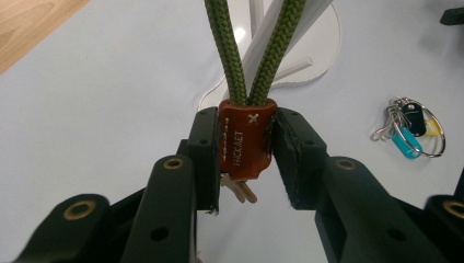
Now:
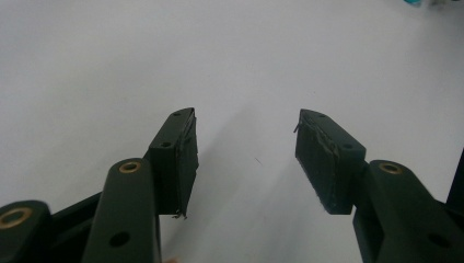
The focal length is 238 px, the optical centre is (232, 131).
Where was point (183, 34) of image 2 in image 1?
[273, 220]
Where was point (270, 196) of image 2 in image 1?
out of view
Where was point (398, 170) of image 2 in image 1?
on the gripper
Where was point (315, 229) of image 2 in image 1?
out of view
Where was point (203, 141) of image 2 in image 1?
out of view
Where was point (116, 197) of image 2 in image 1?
on the gripper
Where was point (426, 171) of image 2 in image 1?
out of view
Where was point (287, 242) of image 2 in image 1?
out of view
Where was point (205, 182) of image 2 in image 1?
out of view
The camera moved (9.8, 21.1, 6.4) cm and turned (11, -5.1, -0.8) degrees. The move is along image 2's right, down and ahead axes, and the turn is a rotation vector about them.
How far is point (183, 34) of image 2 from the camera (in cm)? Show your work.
Match in image 1: (273, 220)
Lens distortion: small
Without the rotation = (273, 220) rotated by (-11, 5.1, 0.8) degrees = (299, 280)
Disparity in y = 280 - 34 = 246 px
Pixels from centre = 280 - 131 = 149 px
Depth = (focal length * move down - pixels from centre * move ahead) / disparity = (238 * 21.1 - 149 * 6.4) / 246 = (5021.8 - 953.6) / 246 = 4068.2 / 246 = 16.5 cm
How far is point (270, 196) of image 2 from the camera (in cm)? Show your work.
Match in image 1: out of view, so can't triangulate
Estimated depth ≈ 13.1 cm
